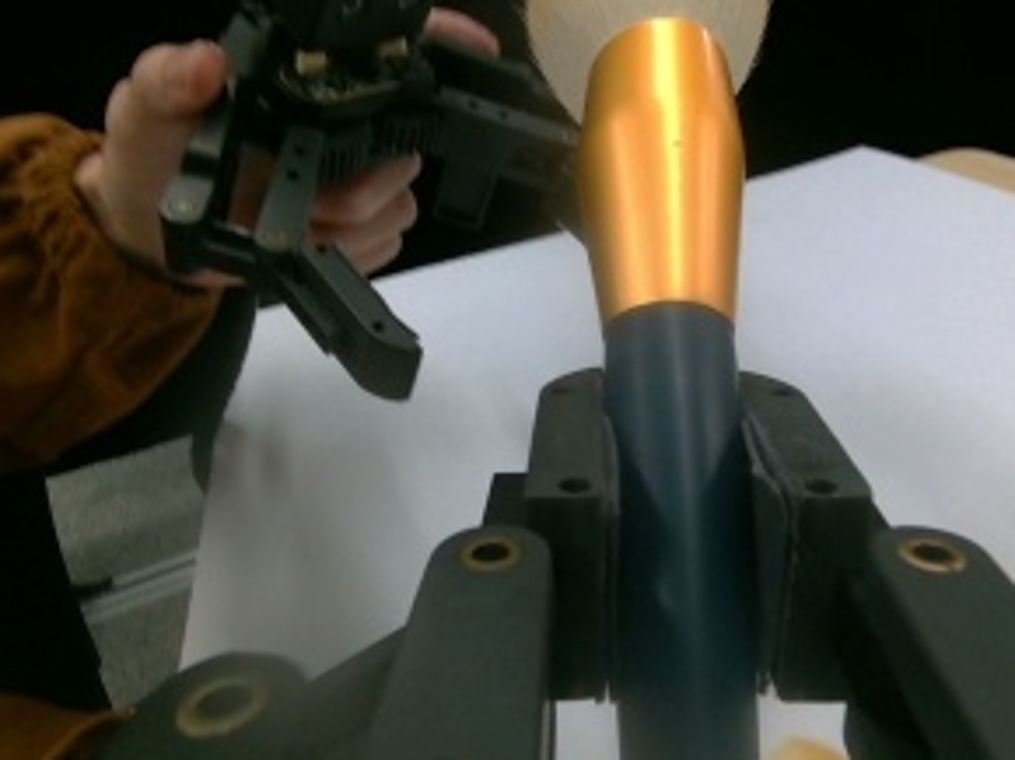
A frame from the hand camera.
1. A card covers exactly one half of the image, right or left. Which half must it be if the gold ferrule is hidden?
right
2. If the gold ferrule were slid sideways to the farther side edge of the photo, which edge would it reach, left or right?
left
